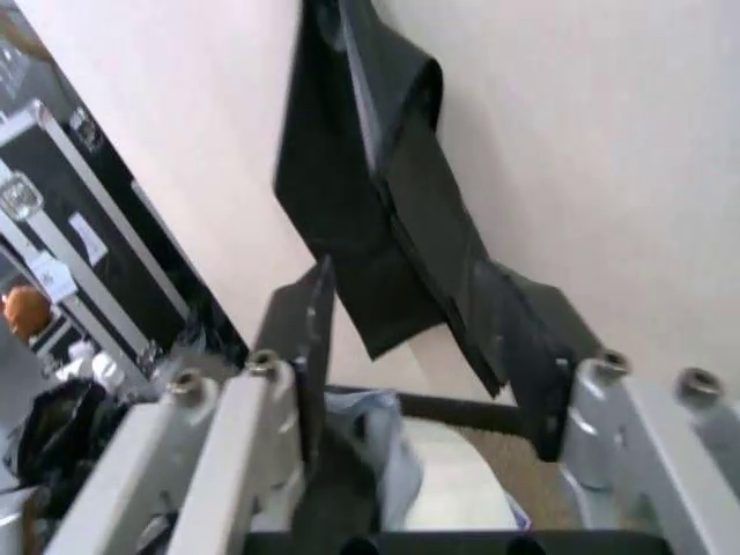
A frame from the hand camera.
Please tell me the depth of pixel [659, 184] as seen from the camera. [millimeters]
roughly 315 mm
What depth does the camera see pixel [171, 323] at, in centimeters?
roughly 127.0 cm
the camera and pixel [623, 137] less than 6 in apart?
no
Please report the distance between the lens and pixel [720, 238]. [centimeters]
roughly 31.3 cm
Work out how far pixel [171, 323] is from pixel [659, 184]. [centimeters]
roughly 132.7 cm
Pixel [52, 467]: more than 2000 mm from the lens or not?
no
